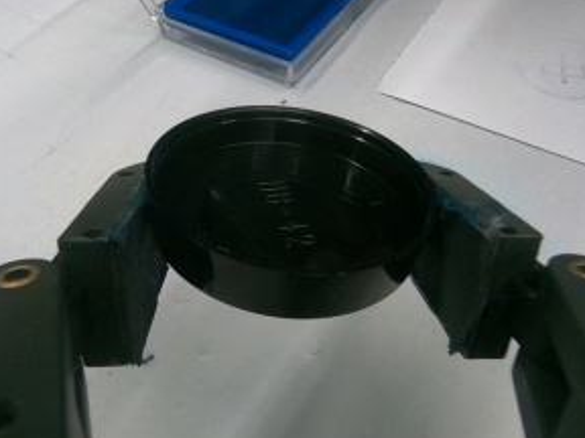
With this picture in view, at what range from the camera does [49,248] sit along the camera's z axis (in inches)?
6.67

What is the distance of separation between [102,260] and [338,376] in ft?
0.317

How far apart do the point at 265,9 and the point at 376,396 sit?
18.7 centimetres

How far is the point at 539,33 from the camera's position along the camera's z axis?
222 mm

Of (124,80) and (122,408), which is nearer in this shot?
(122,408)

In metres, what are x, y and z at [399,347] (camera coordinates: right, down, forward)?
(0.034, 0.042, 0.145)

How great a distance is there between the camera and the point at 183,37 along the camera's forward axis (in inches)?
9.12

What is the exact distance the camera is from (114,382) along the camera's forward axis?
5.56 inches

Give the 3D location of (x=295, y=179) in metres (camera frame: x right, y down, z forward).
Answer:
(0.000, -0.008, 0.091)

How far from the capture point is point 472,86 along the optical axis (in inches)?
8.10

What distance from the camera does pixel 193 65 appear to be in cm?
22.5

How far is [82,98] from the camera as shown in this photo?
0.216 m

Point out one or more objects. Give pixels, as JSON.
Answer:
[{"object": "black round lid", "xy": [291, 209]}]

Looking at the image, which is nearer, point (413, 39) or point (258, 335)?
point (258, 335)

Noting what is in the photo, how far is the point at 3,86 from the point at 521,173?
0.835 ft

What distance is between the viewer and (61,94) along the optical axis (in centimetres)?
21.9

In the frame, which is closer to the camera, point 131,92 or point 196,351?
point 196,351

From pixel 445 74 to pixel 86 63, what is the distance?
184mm
